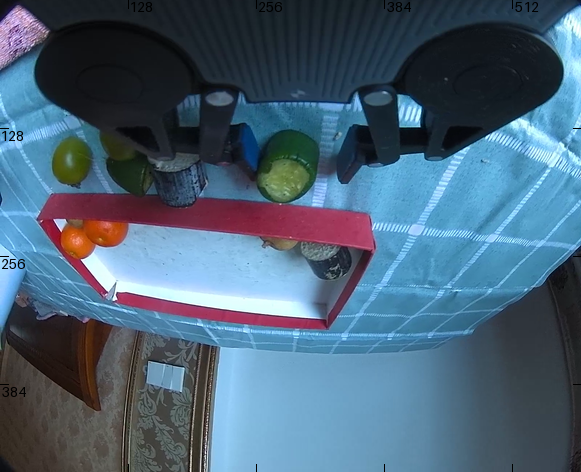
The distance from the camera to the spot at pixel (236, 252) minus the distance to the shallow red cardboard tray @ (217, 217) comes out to seventy-one millimetres.
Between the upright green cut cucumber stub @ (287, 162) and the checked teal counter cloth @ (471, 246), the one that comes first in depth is the upright green cut cucumber stub.
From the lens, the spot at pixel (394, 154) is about ninety-one millimetres away.
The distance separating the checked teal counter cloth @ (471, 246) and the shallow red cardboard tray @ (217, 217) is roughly two hundred thirty-three millimetres.
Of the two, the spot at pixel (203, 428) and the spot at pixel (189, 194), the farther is the spot at pixel (203, 428).
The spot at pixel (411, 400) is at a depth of six hundred fifty-three millimetres.
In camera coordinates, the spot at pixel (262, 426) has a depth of six hundred ninety-seven millimetres.
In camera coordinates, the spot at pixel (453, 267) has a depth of two hundred sixty-two millimetres.
